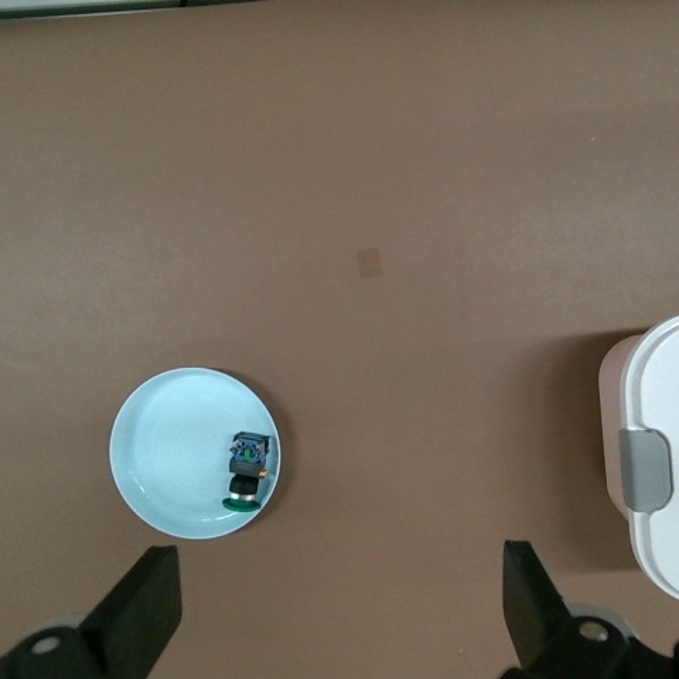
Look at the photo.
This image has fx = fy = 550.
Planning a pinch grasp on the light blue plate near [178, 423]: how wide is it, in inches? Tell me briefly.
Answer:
Edge to edge, the light blue plate near [178, 423] spans 7.1 in.
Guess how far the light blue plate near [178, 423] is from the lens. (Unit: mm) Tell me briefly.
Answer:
The distance from the camera to the light blue plate near [178, 423] is 593 mm.
